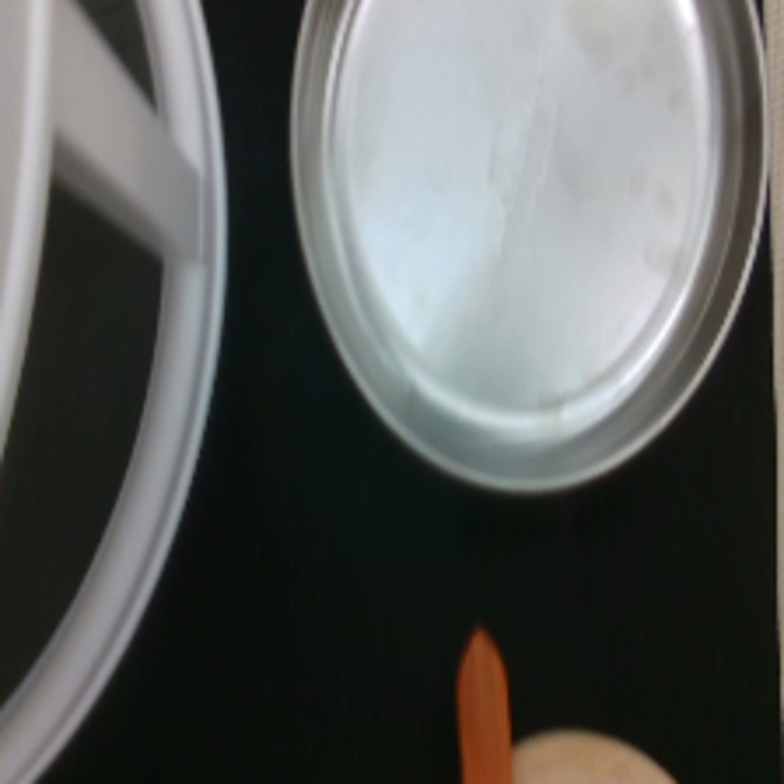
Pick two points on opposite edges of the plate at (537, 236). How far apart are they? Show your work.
Actual span ≈ 16.1 cm
Opposite edges: (302, 246), (754, 246)
Span in the image = 754 - 302 = 452 px
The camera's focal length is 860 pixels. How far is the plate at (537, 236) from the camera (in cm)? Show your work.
Distance = focal length · actual span / span in the image = 860 · 16.1 / 452 = 30.6 cm
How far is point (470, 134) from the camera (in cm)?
31.3
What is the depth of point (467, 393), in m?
0.309
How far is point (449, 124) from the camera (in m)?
0.313
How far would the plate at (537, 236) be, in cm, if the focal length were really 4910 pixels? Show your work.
Distance = focal length · actual span / span in the image = 4910 · 16.1 / 452 = 174.9 cm
